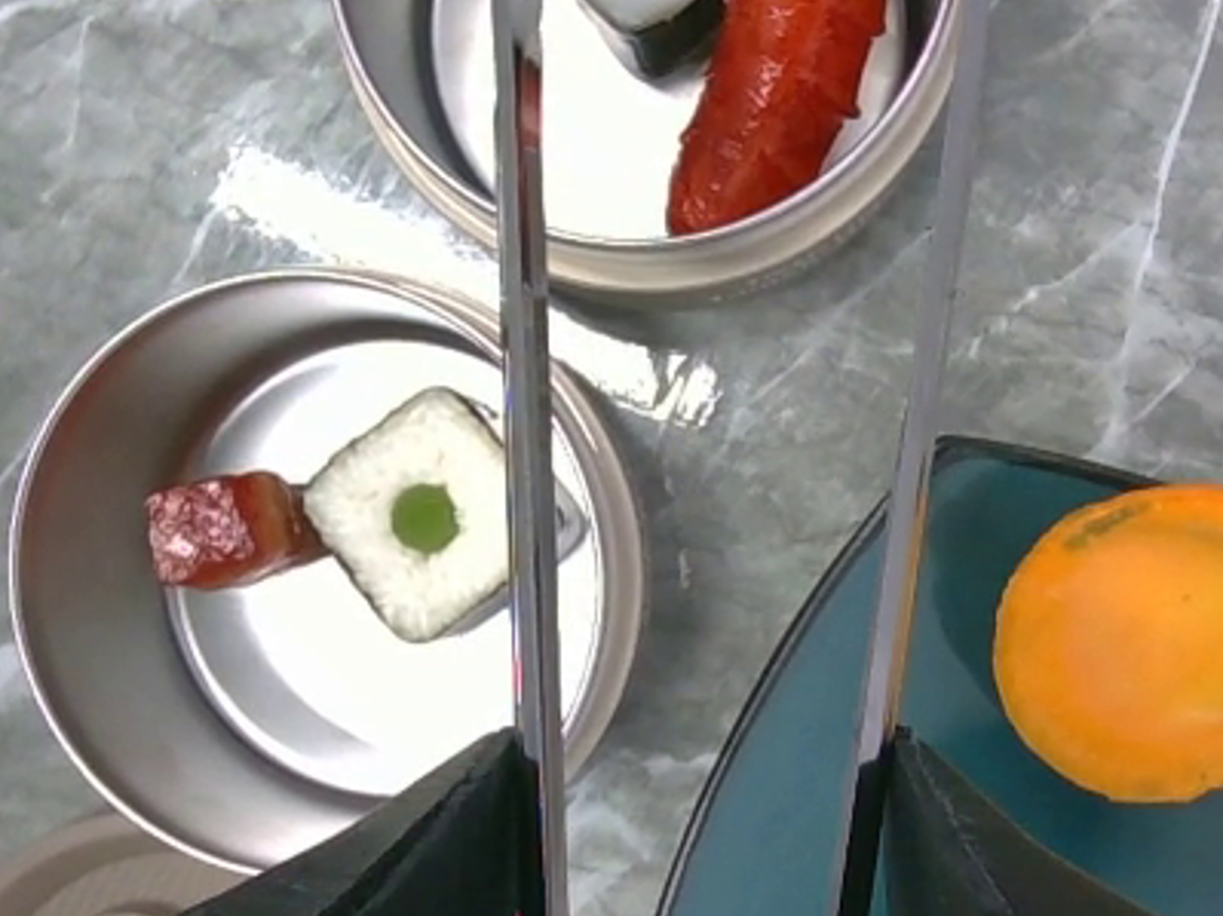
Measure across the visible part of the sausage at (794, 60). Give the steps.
Real size ≈ 2.7 cm
Endpoints: (719, 39), (861, 79)
Size in the image = √((861 - 719)² + (79 - 39)²) = 148 px
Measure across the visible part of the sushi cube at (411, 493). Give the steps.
Real size ≈ 4.0 cm
Endpoints: (367, 434), (488, 595)
Size in the image = √((488 - 367)² + (595 - 434)²) = 201 px
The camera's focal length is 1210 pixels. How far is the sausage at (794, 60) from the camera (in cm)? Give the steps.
Distance = focal length · real size / size in the image = 1210 · 2.7 / 148 = 22.1 cm
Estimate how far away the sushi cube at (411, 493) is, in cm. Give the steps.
Distance = focal length · real size / size in the image = 1210 · 4.0 / 201 = 24.1 cm
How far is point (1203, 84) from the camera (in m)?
0.254
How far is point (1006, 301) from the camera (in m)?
0.259
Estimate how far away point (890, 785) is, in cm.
13.2
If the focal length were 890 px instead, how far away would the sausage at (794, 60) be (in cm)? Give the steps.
Distance = focal length · real size / size in the image = 890 · 2.7 / 148 = 16.2 cm
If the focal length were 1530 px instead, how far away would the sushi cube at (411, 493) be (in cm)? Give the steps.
Distance = focal length · real size / size in the image = 1530 · 4.0 / 201 = 30.4 cm
